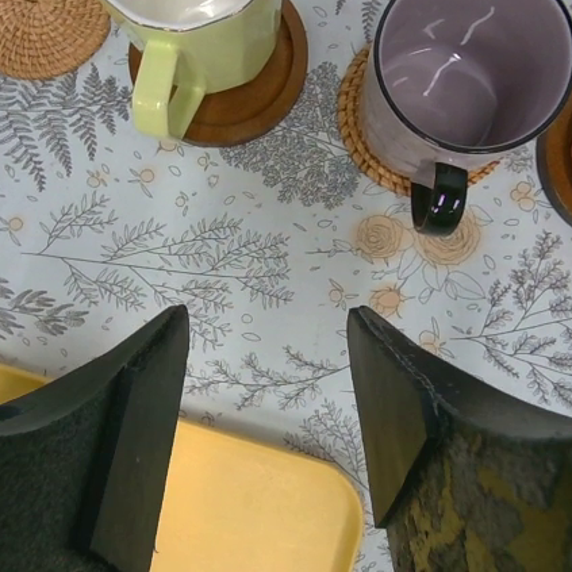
The approach-axis offset between the TCP and the woven coaster located at column 35, row 20 is 9.5in.
Seen from the wrist camera, the purple cup located at column 473, row 64 is offset from the fingertips by 4.6in to the right.
The sideways correction needed to align the end effector with the woven coaster located at column 35, row 20 is 5.8in to the left.
